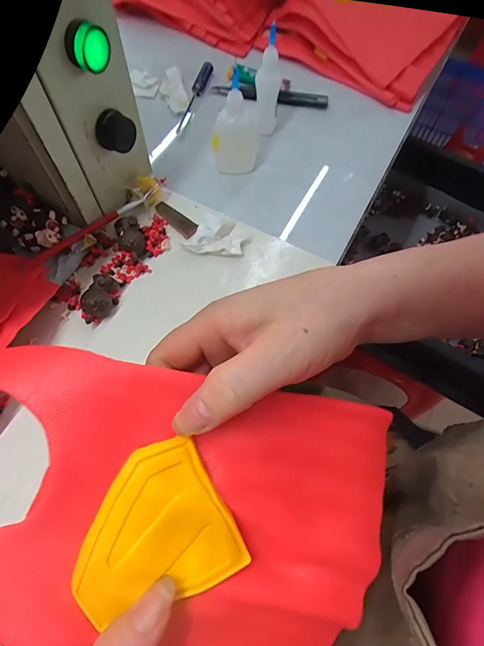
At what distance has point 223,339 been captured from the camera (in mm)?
181

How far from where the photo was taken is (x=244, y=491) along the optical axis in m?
0.176

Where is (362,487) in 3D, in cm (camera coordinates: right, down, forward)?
(6.7, 9.2, 20.1)

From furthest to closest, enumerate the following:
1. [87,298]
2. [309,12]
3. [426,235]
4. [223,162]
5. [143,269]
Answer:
1. [426,235]
2. [309,12]
3. [223,162]
4. [143,269]
5. [87,298]

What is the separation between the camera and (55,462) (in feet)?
0.498

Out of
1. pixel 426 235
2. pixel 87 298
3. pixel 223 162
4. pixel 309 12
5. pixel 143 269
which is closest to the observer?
pixel 87 298

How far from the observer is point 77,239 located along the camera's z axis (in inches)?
13.03

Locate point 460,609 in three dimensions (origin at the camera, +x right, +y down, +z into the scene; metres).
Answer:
(0.094, 0.123, 0.156)

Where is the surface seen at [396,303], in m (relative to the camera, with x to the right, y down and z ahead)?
(0.083, -0.010, 0.194)

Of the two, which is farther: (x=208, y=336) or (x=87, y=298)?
(x=87, y=298)

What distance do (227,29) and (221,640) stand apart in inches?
24.16

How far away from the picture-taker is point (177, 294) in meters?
0.331

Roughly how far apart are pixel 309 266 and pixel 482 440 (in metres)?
0.198

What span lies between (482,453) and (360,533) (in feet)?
0.260

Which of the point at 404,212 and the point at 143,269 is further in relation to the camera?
the point at 404,212

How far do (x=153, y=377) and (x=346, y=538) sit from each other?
13.2cm

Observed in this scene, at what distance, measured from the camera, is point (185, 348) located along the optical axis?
183mm

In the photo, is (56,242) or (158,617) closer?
(158,617)

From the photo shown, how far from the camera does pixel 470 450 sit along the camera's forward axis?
0.204 metres

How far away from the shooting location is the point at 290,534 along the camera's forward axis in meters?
0.183

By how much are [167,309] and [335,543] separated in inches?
8.69

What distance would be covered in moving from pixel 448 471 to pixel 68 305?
31.1cm

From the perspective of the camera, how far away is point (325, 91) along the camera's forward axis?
460mm
